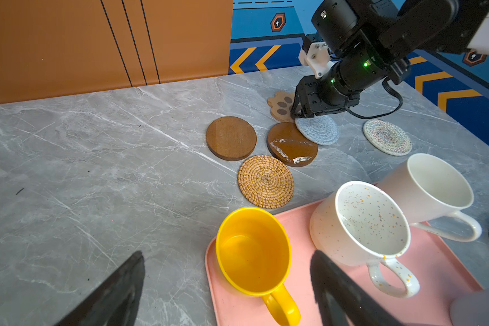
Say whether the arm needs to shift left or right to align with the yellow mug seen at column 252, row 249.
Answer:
right
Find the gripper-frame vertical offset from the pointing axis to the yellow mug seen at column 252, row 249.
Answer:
down: 6.1 inches
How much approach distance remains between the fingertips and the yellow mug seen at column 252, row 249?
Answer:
5.1 inches
